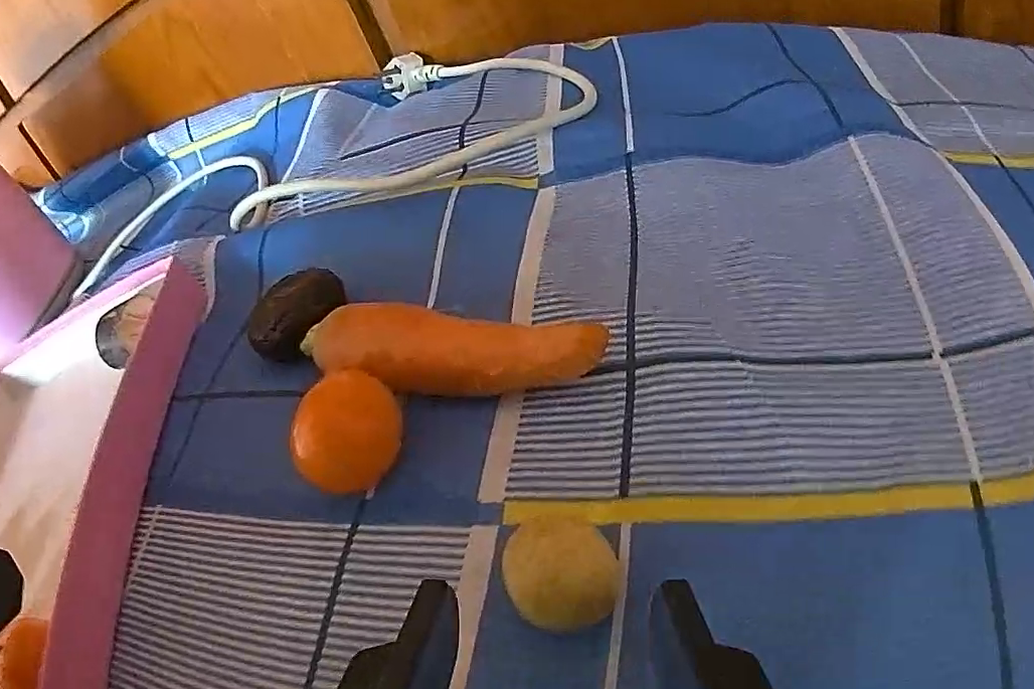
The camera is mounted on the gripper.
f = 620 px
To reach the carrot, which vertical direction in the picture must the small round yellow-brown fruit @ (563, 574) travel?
up
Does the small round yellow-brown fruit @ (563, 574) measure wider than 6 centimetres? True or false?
false
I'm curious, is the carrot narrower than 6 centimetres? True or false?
true
